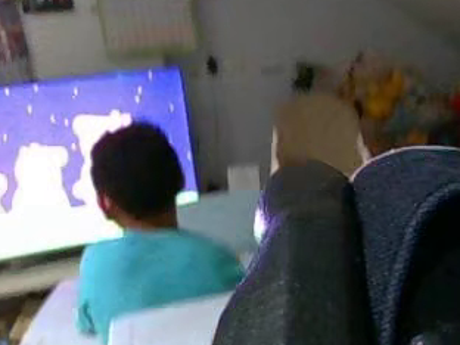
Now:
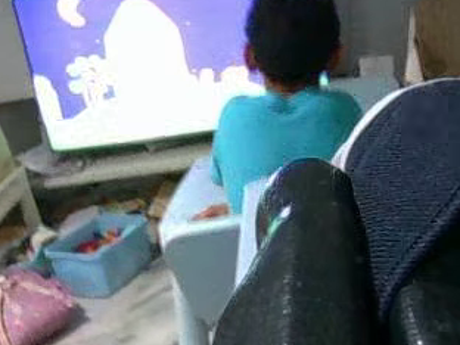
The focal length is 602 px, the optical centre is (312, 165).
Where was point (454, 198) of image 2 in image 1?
on the gripper
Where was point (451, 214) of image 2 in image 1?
on the gripper
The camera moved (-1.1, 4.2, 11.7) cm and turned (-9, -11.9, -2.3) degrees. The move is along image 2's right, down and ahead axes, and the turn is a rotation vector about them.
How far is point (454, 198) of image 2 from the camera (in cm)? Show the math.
In image 1: it moves with the camera, so can't triangulate
Depth ≈ 6.7 cm
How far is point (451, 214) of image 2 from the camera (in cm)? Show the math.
In image 1: it moves with the camera, so can't triangulate
Depth ≈ 6.6 cm
